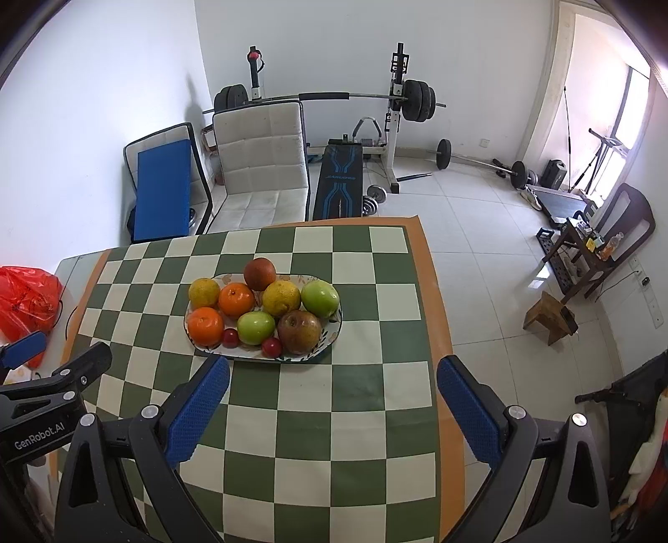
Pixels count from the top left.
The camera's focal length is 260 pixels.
Prompt: Is the spot at (193, 290) less than 30 inches away from where the picture was taken?
Response: Yes.

Prompt: Does the spot at (277, 114) fall at a range of less than 50 inches from the camera?
Response: Yes.

Prompt: please estimate depth for the spot at (434, 282)
A rough figure will do. Reply in plain English.
Response: Looking through the camera, the spot at (434, 282) is about 18 inches away.

Prompt: How far is the spot at (471, 313) to the spot at (277, 114)? A rough figure will do. Reply in plain English.
Response: The Euclidean distance from the spot at (471, 313) to the spot at (277, 114) measures 51 inches.

Prompt: I'm trying to figure out if the spot at (471, 313) or the spot at (532, 234) is closer to the camera. Which? Reply in plain English.
Response: Comparing how far the spot at (471, 313) and the spot at (532, 234) are from the camera, the nearer is the spot at (471, 313).

